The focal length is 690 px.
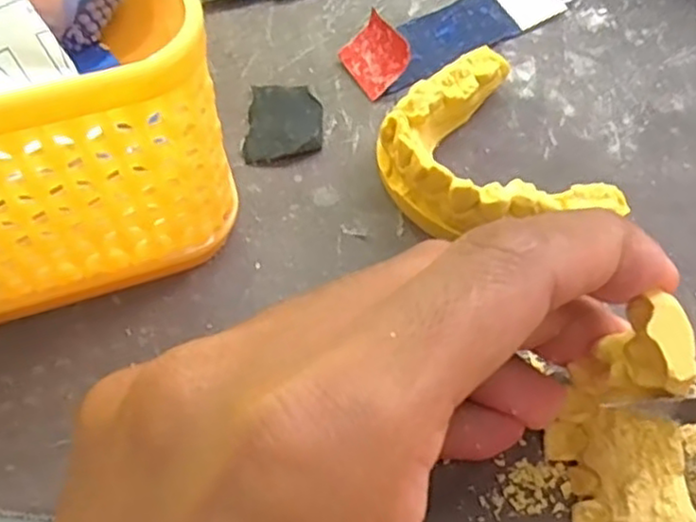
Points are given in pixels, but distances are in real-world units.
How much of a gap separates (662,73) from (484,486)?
0.462 ft

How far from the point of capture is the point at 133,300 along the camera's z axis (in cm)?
16.6

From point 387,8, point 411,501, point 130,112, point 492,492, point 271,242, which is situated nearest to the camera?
point 411,501

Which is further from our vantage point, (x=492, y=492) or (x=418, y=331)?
(x=492, y=492)

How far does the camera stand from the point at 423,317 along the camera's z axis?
3.70 inches

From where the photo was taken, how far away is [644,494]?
0.431 ft

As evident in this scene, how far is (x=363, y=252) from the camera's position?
0.572 ft

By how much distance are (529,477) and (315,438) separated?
7.9cm

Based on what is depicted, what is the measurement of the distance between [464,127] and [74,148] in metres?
0.110

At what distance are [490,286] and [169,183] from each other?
0.244ft

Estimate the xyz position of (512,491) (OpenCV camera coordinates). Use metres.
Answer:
(0.034, 0.047, 0.143)

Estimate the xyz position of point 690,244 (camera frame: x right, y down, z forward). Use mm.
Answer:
(88, -4, 177)

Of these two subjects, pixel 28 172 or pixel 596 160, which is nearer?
pixel 28 172

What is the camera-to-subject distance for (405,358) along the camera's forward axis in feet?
0.294

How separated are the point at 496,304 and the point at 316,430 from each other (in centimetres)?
3.2

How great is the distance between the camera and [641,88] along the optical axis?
0.207m

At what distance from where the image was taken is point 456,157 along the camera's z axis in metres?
0.191

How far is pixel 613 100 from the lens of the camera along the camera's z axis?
0.670ft

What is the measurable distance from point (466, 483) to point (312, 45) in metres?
0.138

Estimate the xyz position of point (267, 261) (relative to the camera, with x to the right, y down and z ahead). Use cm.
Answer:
(-2.0, 0.0, 17.2)

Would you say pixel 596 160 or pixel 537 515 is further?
pixel 596 160

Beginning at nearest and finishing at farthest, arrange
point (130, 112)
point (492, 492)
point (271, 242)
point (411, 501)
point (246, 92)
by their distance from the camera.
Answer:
point (411, 501)
point (130, 112)
point (492, 492)
point (271, 242)
point (246, 92)

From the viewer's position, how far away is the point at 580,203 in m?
0.168
